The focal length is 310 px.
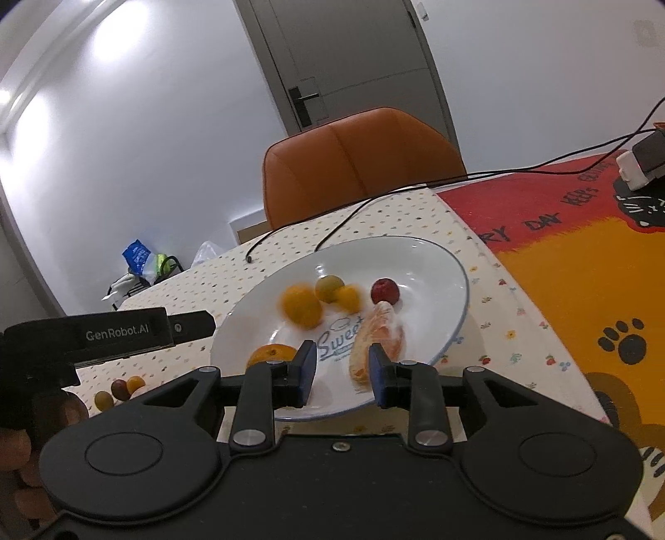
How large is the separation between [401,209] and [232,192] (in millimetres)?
1493

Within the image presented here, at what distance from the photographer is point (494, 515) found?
3.3 centimetres

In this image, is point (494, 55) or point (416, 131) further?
point (494, 55)

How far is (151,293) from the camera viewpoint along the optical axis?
0.558 meters

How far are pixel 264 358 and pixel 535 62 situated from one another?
40.51 inches

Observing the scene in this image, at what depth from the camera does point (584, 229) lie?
0.262 metres

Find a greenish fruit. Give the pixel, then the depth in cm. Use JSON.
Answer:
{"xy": [328, 289], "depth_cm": 27.7}

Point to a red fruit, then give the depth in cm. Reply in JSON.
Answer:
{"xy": [385, 291], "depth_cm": 25.8}

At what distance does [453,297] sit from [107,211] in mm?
2318

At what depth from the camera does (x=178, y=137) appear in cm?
151.7

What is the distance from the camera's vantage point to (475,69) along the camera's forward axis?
39.57 inches

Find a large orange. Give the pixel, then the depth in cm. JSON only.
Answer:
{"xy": [301, 308], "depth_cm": 26.4}

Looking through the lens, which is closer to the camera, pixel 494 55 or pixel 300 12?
pixel 494 55

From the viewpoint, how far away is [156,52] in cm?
123.7

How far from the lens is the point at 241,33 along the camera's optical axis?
4.123 feet

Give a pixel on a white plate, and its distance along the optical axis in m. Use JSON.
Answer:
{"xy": [457, 270], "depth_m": 0.218}

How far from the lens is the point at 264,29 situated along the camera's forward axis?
1.254 m

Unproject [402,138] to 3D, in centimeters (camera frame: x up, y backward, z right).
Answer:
(32.4, -68.3, 14.5)

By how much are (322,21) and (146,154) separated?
1.303m

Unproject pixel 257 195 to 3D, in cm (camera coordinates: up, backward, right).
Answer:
(45.9, -172.5, -49.1)

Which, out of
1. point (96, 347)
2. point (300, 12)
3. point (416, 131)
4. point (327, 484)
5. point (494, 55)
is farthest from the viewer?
point (300, 12)
